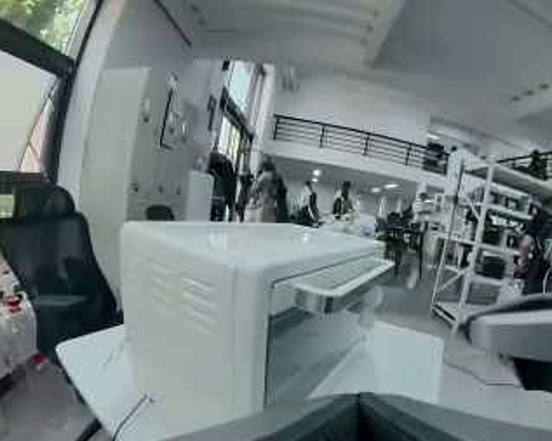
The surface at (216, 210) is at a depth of 3776mm.
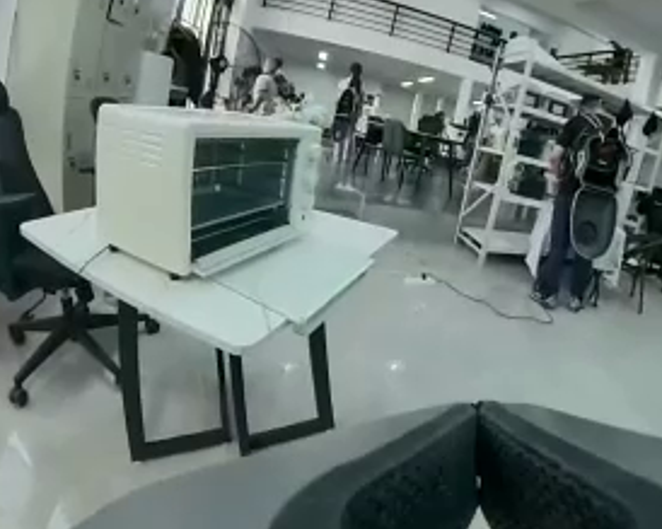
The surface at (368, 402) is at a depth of 1498mm.
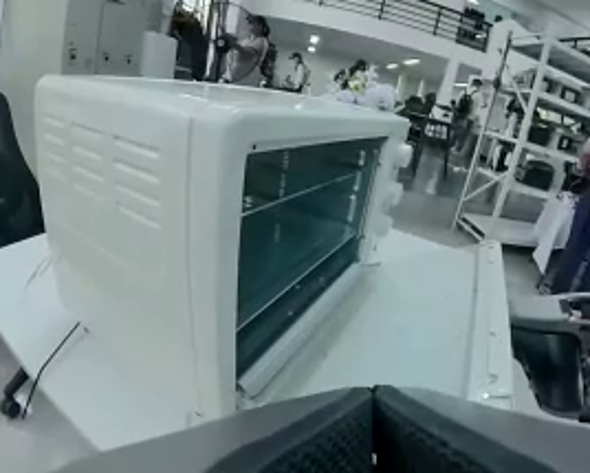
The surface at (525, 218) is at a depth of 3137mm.
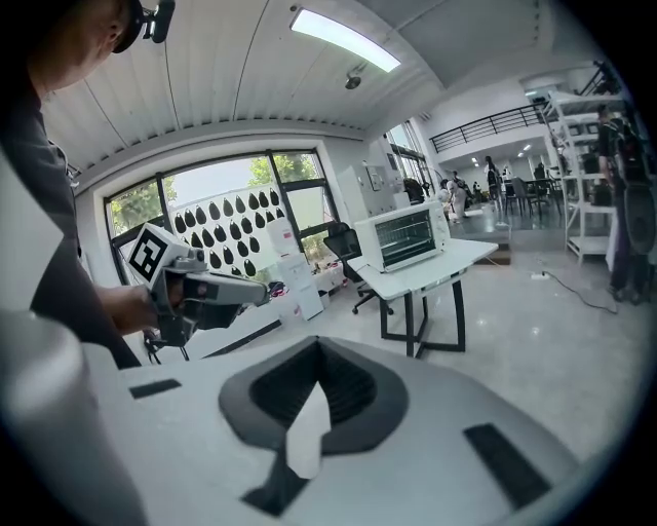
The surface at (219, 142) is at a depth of 1555mm.
